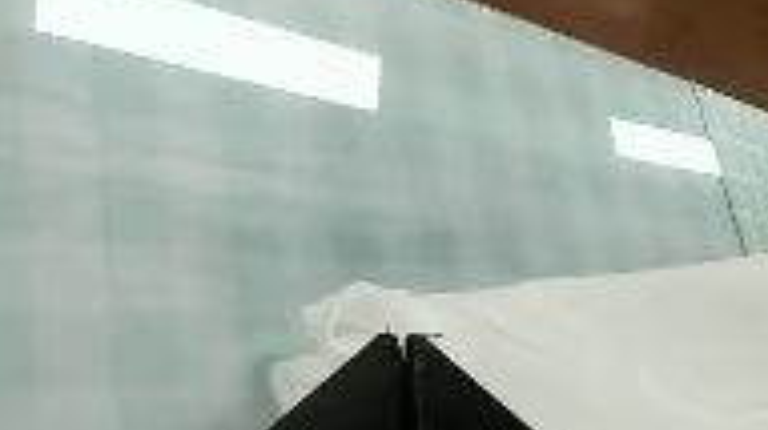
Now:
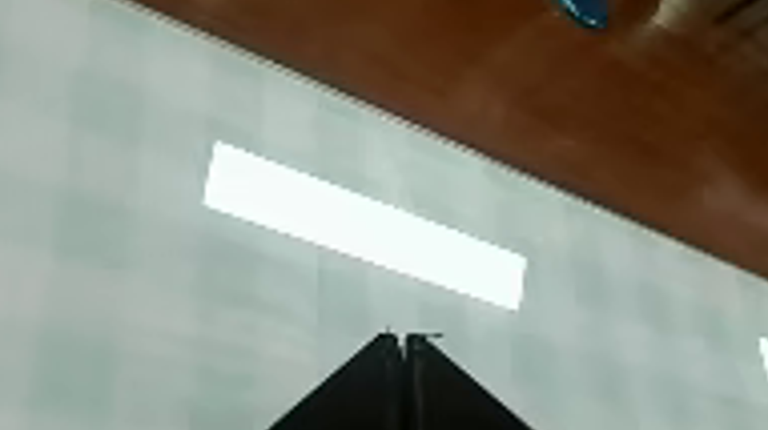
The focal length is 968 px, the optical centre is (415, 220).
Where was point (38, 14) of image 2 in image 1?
out of view
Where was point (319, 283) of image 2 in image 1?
[104, 75]
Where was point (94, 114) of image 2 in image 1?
out of view
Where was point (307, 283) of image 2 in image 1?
[90, 75]
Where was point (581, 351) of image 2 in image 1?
[398, 128]
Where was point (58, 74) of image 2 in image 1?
out of view
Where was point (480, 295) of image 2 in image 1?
[287, 78]
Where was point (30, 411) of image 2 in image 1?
out of view
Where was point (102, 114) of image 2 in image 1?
out of view
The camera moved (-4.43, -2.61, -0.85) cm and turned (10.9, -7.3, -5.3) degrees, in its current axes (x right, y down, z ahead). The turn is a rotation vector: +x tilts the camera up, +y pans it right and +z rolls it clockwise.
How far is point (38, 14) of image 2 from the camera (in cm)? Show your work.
In image 1: out of view, so can't triangulate
Estimated depth: about 54.8 cm
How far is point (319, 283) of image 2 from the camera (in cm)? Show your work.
In image 1: (104, 75)
Lens distortion: small
Without the rotation = (104, 75) rotated by (-10.9, 7.3, 5.3) degrees = (244, 241)
Parallax in x = 244 - 319 = -75 px
Pixels from centre = 244 - 415 = -171 px
Depth = (focal length * move right - pixels from centre * move ahead) / parallax = (968 * (-4.43) - (-171) * (-0.85)) / (-75) = (-4288.24 - 145.35) / (-75) = -4433.59 / (-75) = 59.1 cm
